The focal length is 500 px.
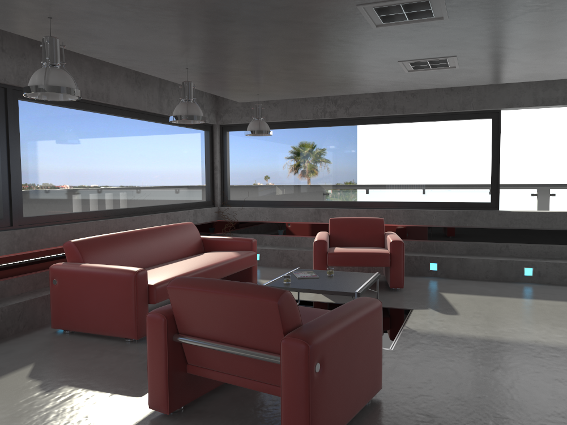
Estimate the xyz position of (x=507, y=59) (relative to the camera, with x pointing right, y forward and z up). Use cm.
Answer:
(224, 503, 153)

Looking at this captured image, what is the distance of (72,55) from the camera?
5.84 m

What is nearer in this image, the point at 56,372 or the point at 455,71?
the point at 56,372

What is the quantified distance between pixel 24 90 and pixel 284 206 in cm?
564

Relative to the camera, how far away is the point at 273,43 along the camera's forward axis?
14.3 ft

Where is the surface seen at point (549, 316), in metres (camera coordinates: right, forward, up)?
(2.79, 5.28, -1.09)

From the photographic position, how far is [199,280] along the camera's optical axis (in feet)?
9.62

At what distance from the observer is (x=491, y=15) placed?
3646mm

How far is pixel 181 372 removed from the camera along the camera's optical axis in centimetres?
314

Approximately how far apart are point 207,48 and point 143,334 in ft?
8.69

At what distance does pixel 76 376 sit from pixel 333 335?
86.6 inches

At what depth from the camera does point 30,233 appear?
5.35 metres

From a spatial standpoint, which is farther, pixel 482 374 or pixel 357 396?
pixel 482 374

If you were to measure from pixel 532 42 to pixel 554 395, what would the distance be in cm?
291

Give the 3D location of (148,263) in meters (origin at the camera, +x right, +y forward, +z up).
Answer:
(-1.56, 5.78, -0.59)

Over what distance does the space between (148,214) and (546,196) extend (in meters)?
7.10

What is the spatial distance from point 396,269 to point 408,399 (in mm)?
3258

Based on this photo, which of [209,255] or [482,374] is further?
[209,255]

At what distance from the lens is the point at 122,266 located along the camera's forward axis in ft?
15.2

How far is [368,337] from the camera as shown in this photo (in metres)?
3.12

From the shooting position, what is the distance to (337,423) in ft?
9.10

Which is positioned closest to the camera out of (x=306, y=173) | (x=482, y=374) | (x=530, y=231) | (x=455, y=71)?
(x=482, y=374)

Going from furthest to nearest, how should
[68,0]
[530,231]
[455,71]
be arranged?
1. [530,231]
2. [455,71]
3. [68,0]
